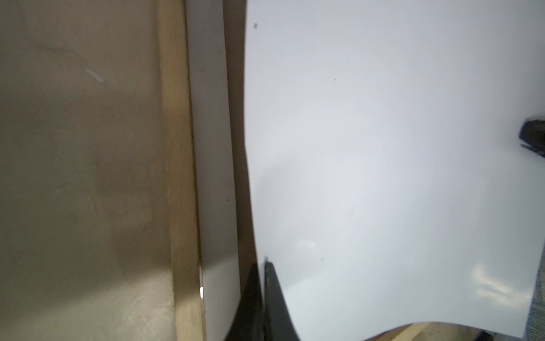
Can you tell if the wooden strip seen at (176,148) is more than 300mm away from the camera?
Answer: no
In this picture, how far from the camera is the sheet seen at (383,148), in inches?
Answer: around 4.1in
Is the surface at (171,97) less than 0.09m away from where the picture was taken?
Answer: no
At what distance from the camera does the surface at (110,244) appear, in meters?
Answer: around 0.111m
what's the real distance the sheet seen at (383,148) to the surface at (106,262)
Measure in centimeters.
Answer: around 16.9cm
